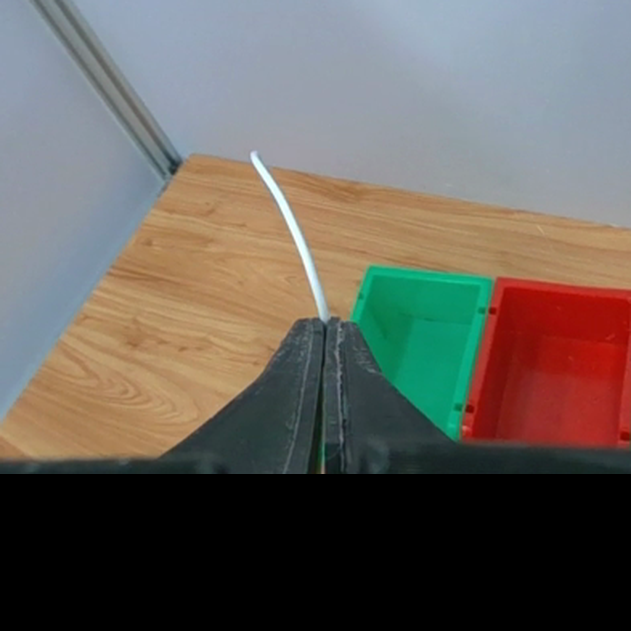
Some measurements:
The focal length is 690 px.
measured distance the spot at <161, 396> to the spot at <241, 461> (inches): 27.5
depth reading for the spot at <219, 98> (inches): 32.8
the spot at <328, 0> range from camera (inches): 24.4
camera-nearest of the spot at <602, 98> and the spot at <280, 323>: spot at <602, 98>
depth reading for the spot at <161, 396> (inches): 29.1
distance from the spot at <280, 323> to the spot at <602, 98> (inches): 15.3
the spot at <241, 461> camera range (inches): 3.0
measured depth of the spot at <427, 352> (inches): 26.1
